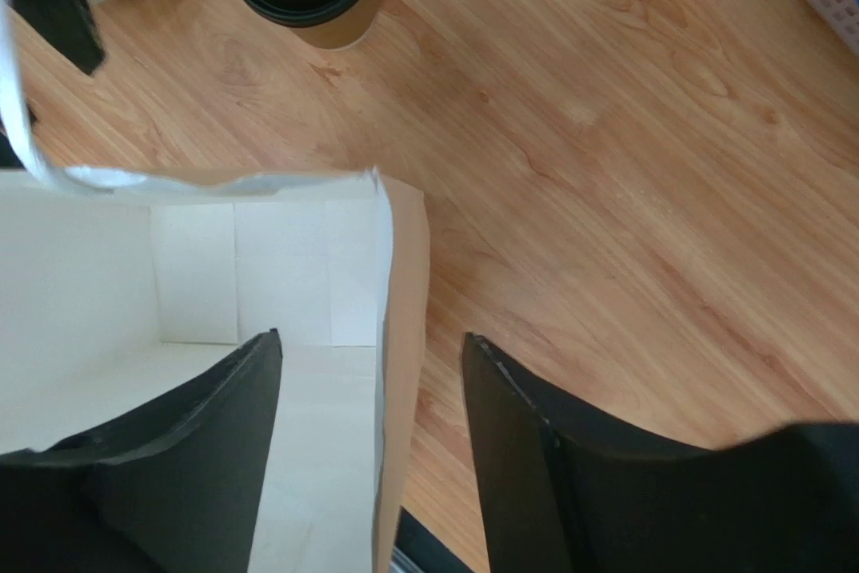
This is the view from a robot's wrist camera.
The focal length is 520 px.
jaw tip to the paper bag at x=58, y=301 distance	23.7 centimeters
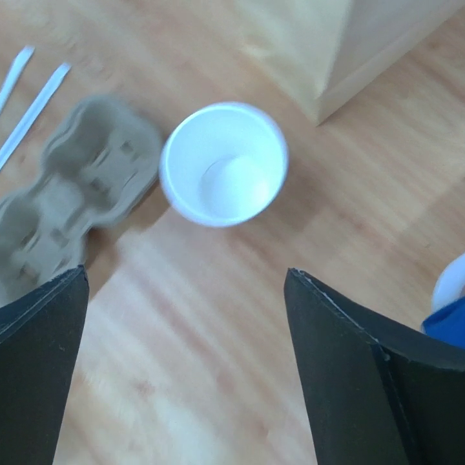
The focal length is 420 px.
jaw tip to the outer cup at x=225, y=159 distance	16.3 centimeters
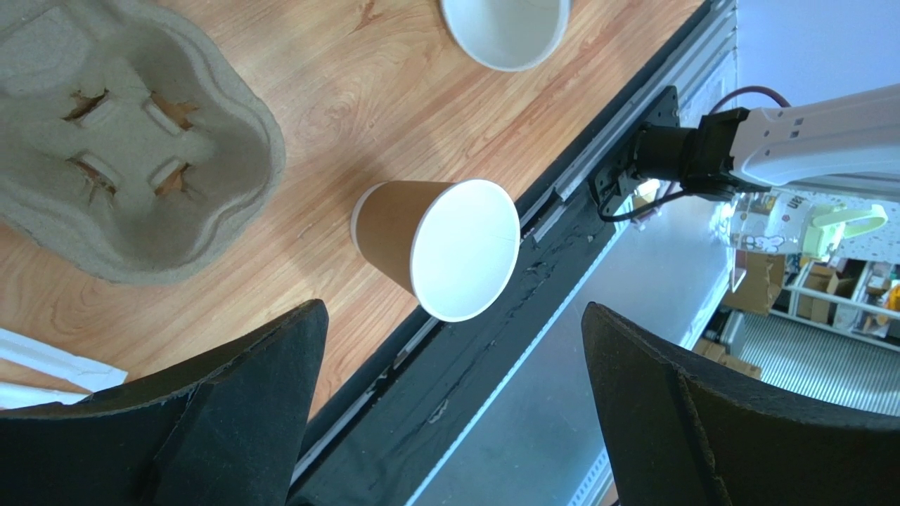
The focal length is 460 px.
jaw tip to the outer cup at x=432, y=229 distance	10.9 centimeters
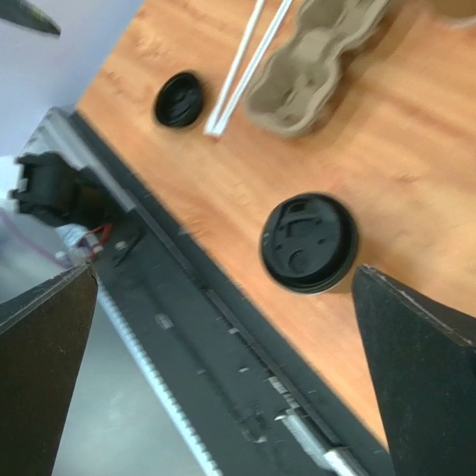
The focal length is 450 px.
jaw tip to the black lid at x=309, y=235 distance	23.0 centimeters
